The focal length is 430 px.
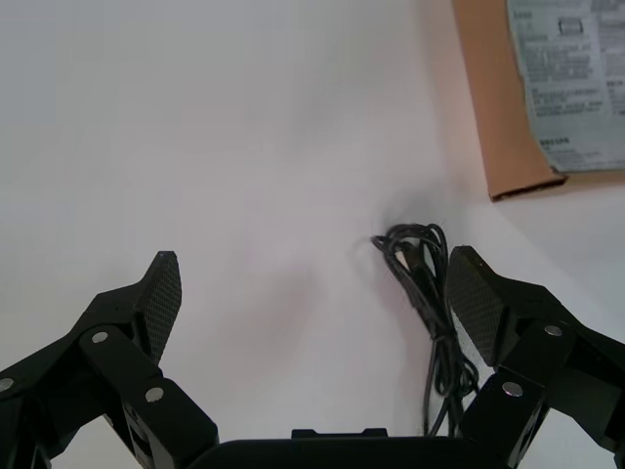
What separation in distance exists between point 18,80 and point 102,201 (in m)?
0.062

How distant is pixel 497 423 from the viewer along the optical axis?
0.245ft

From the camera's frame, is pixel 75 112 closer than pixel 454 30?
Yes

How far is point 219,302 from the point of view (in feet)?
0.668

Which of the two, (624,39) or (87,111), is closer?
(87,111)

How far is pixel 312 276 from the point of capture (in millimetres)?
218

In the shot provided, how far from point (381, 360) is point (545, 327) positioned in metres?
0.128

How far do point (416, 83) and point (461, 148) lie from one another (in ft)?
0.144

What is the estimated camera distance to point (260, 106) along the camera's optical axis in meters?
0.206

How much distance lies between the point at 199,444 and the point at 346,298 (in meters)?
0.156

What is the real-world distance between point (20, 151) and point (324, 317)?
0.159 meters

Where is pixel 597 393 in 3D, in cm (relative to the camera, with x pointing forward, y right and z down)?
(9.8, 6.3, 3.5)

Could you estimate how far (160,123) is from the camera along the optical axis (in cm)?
19.1

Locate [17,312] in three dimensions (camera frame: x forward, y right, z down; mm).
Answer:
(174, -127, 33)

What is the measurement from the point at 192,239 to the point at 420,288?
0.383 feet

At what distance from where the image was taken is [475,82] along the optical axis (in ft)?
0.813

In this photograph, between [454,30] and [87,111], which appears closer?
[87,111]

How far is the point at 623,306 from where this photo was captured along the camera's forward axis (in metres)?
0.274

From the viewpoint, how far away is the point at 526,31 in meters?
0.266

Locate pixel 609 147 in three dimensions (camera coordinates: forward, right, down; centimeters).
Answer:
(27.7, 18.6, -5.5)

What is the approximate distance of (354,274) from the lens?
222 millimetres
